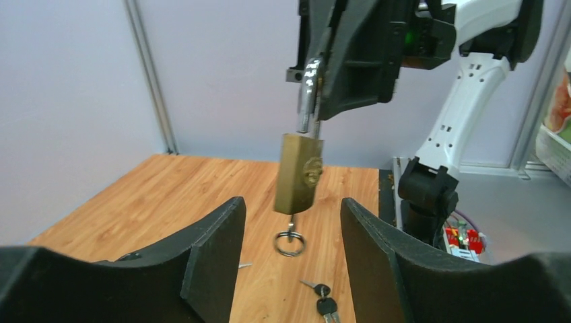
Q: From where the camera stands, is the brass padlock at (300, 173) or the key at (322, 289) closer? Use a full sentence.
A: Between the key at (322, 289) and the brass padlock at (300, 173), the nearer to the camera turns out to be the brass padlock.
